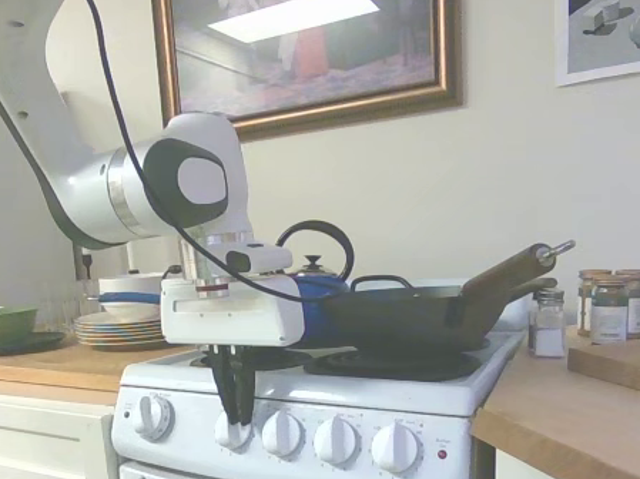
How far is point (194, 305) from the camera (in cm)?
67.0
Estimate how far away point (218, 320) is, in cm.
64.6
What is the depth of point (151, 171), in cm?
51.2
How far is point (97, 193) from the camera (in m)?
0.54
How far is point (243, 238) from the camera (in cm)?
62.2
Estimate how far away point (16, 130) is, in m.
0.53
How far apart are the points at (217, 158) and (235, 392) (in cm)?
26.4
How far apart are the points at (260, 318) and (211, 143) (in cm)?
19.1
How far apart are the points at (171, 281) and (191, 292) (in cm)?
5.2
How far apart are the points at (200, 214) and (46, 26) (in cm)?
20.1
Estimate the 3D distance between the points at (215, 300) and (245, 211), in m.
0.11
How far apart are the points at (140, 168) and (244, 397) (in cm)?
28.4
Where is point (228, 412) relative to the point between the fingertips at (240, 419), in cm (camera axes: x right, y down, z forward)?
-1.3, -1.0, -0.6
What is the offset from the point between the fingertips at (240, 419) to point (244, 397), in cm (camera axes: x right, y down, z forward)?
0.7, -3.0, -1.6
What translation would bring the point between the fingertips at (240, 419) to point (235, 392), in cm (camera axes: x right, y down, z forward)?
-0.3, -3.5, -1.9
